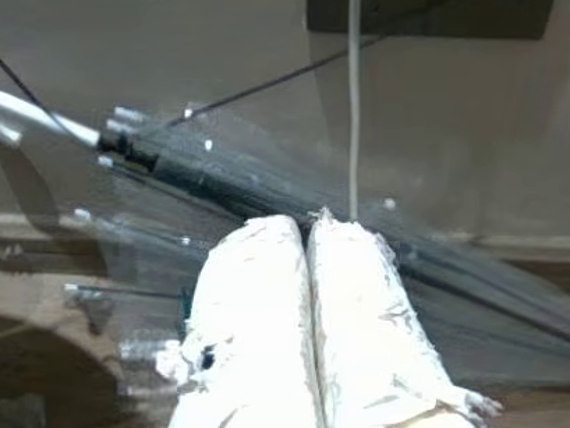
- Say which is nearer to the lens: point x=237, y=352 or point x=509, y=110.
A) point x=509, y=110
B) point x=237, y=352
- B)
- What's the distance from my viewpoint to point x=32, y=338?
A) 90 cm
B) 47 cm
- A)
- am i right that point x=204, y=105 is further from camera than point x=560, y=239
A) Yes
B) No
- B)
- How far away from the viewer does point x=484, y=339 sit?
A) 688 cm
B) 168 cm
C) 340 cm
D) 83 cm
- D)
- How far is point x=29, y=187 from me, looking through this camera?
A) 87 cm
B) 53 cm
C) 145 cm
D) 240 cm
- A)
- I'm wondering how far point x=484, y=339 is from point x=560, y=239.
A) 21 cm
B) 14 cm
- B)
